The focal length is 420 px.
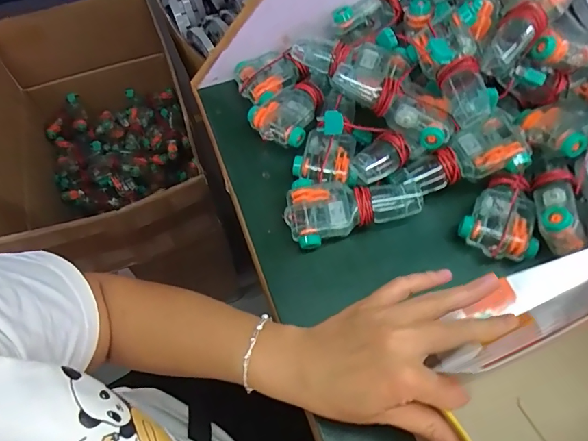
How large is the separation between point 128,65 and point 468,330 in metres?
0.984

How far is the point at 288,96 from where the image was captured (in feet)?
1.529

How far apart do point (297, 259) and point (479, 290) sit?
0.166m

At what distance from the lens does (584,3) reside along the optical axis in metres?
0.428

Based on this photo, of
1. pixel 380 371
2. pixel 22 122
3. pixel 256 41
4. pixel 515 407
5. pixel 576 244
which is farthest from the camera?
pixel 22 122

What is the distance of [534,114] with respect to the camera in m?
0.423

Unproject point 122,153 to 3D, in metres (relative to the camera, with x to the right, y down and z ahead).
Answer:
(-0.438, -0.171, 1.032)

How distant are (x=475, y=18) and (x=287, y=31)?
0.192 meters

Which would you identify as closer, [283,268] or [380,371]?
[380,371]

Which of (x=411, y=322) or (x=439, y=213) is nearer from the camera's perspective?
(x=411, y=322)

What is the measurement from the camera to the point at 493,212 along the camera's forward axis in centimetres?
40.9

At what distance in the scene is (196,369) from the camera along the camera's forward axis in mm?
330

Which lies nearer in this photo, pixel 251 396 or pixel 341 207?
pixel 341 207

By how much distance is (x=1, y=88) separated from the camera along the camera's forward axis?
0.912 metres

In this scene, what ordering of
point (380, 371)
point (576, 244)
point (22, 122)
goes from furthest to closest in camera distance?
point (22, 122) > point (576, 244) > point (380, 371)

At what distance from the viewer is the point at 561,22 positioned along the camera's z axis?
0.434 metres

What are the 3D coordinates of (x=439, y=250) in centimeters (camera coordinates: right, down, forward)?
(14.1, 2.9, 42.2)

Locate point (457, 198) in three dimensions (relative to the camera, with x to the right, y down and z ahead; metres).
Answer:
(0.161, -0.022, 0.430)

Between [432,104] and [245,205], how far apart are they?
20.9 centimetres

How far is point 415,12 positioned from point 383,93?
4.60 inches

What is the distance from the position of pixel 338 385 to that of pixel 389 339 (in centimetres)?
4.6

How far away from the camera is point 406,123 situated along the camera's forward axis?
1.332 ft

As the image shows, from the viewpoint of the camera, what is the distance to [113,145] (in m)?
1.024
